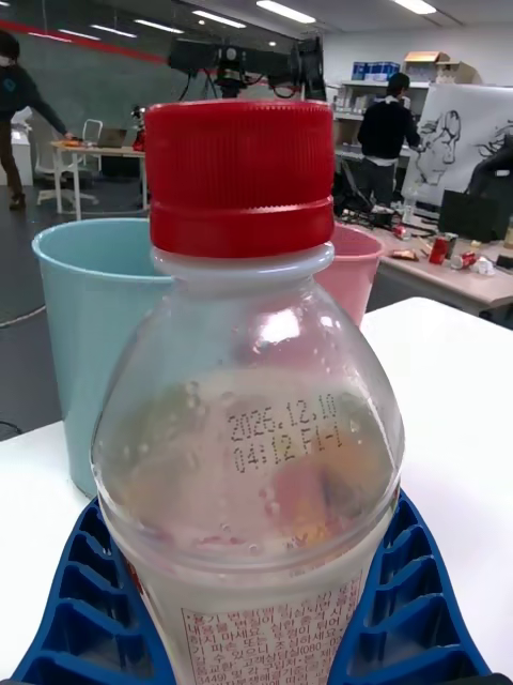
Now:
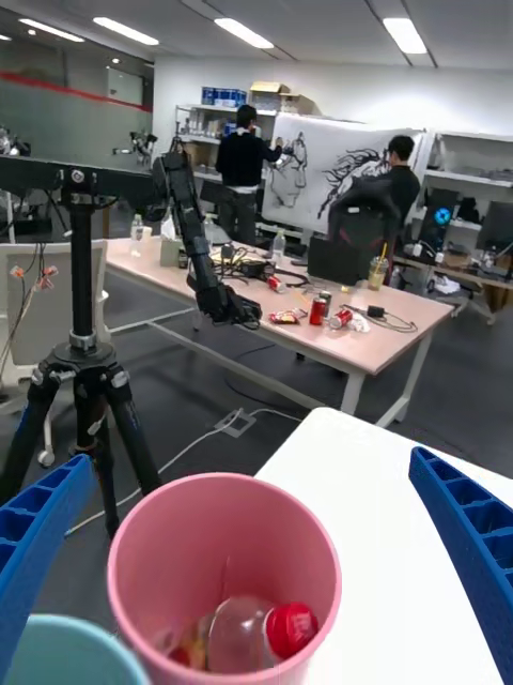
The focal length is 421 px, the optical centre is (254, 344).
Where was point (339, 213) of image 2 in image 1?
[483, 176]
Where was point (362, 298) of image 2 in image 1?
[494, 252]
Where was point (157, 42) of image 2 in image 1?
[314, 20]
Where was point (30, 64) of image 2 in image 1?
hidden
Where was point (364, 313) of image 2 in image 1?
[493, 262]
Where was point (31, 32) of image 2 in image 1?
[201, 22]
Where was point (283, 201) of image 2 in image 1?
[427, 179]
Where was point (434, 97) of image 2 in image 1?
out of view
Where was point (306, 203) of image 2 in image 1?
[452, 181]
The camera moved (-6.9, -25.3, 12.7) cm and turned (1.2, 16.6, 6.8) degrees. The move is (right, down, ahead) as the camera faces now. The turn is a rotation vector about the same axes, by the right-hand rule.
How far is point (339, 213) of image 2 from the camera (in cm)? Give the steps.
Same point in image 1: (483, 176)
Lens distortion: small
Corrected for the turn = (483, 176) rotated by (-1.2, -16.6, -6.8) degrees = (324, 185)
Shift in y = 185 - 213 = -28 px
Pixels from centre = 185 - 344 = -159 px
Depth = (focal length * move down - pixels from centre * move ahead) / shift = (421 * (-25.3) - (-159) * 12.7) / (-28) = (-10651.3 - (-2019.3)) / (-28) = -8632 / (-28) = 308.3 cm
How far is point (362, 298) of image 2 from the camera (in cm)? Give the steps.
Same point in image 1: (494, 252)
Lens distortion: small
Corrected for the turn = (494, 252) rotated by (-1.2, -16.6, -6.8) degrees = (341, 252)
Shift in y = 252 - 298 = -46 px
Pixels from centre = 252 - 344 = -92 px
Depth = (focal length * move down - pixels from centre * move ahead) / shift = (421 * (-25.3) - (-92) * 12.7) / (-46) = (-10651.3 - (-1168.4)) / (-46) = -9482.9 / (-46) = 206.2 cm
